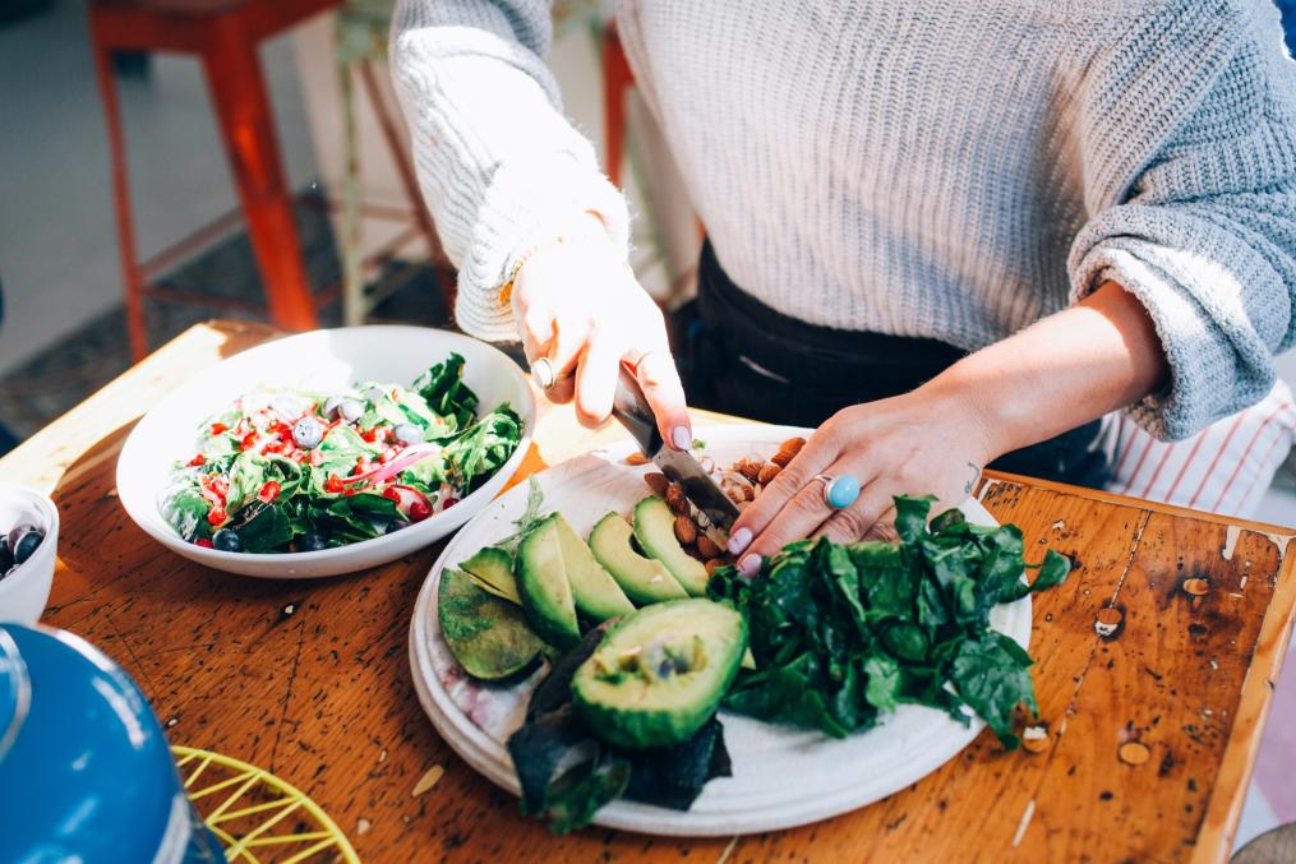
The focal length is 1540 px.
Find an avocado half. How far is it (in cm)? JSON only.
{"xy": [660, 673], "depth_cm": 67.7}
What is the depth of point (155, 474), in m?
0.905
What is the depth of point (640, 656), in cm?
68.3
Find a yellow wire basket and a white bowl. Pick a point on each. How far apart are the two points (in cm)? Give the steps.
Yellow wire basket: at (258, 812), depth ~ 69.9 cm
White bowl: at (314, 372), depth ~ 99.2 cm
Difference in the image plane ~ 21.8 cm
Depth difference = 99.2 - 69.9 = 29.3 cm
Total distance = sqrt(difference in the image plane**2 + depth difference**2) = sqrt(21.8**2 + 29.3**2) = 36.5 cm
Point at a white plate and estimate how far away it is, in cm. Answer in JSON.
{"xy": [756, 748], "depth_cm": 69.6}
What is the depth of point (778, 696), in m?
0.701
